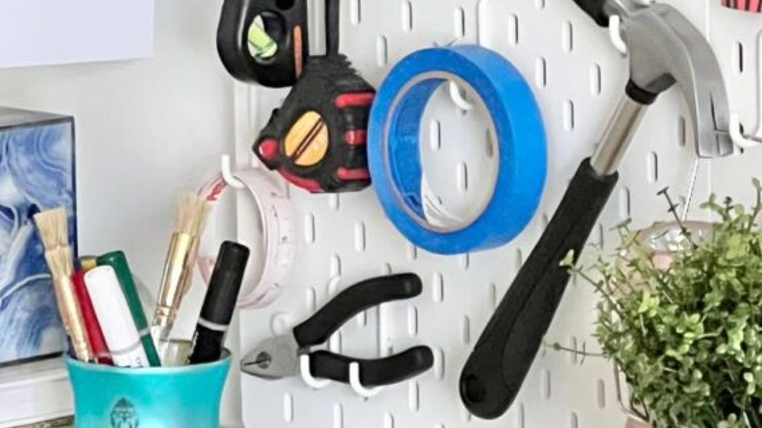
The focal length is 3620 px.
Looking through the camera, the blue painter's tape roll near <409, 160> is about 6 feet away.
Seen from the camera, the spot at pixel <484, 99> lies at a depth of 6 feet.
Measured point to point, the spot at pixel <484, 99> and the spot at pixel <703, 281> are 1 foot apart.
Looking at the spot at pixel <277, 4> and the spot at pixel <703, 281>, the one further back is the spot at pixel <277, 4>.
